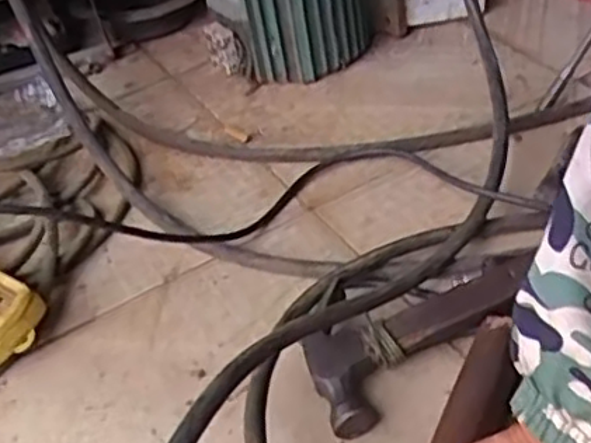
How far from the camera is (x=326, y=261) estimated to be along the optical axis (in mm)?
636

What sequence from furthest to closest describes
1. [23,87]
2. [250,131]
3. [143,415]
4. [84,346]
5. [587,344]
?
1. [23,87]
2. [250,131]
3. [84,346]
4. [143,415]
5. [587,344]

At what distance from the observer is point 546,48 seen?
0.842 m

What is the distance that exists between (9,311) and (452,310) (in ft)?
0.996

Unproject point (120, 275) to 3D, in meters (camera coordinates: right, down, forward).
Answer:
(-0.140, 0.044, 0.686)

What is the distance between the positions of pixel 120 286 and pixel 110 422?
0.139m

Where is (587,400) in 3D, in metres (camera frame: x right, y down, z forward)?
(0.124, 0.076, 0.342)

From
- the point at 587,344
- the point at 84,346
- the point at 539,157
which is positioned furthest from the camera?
the point at 539,157

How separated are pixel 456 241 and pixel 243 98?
34.8 cm

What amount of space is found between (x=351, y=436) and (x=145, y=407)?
5.64 inches

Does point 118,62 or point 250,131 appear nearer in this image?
point 250,131

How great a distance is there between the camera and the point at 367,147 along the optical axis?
73.8 centimetres

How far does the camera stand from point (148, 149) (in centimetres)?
80.8

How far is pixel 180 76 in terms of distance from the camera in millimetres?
929

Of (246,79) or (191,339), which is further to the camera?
(246,79)

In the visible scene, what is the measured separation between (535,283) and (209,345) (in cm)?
28.4

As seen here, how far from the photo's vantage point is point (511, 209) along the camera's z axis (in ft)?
2.100

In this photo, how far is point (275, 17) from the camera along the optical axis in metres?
0.819

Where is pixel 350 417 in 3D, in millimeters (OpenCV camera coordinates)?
(33, 118, 499)

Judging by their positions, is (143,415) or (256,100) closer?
(143,415)

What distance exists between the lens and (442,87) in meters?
0.808

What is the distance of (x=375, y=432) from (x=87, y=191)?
0.385 metres

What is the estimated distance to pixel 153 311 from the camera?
0.631m
